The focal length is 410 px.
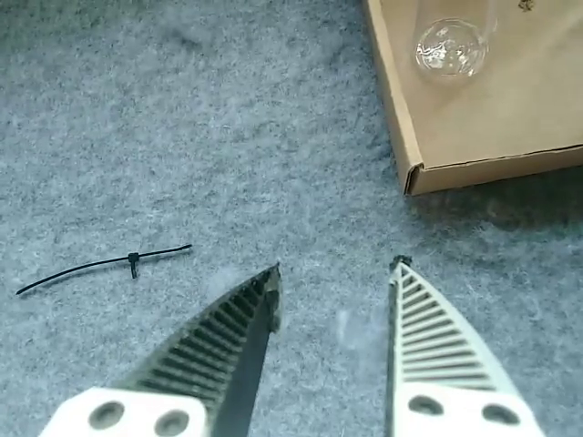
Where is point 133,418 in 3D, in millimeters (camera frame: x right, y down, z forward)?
(-28, 35, 73)

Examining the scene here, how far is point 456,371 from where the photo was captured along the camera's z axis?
0.272 feet

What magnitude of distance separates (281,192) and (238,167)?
3.0cm

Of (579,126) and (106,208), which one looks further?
(106,208)

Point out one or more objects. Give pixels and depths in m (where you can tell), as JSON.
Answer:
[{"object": "table", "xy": [183, 137], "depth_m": 0.240}, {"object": "thin black tie", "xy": [133, 257]}]

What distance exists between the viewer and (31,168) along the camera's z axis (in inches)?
10.10

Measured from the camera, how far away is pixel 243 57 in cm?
24.4

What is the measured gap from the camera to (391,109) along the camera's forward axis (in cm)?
18.7

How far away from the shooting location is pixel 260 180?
22.4 centimetres

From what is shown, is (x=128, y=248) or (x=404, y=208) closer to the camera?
(x=404, y=208)

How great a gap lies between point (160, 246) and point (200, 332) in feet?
0.454

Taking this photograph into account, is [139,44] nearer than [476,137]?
No

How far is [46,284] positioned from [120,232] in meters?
0.053

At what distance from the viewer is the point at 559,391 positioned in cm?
17.6

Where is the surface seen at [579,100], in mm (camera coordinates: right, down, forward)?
(140, -57, 199)

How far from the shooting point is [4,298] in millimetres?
240

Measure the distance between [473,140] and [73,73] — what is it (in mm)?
246

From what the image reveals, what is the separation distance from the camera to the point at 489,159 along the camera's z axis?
0.164 metres
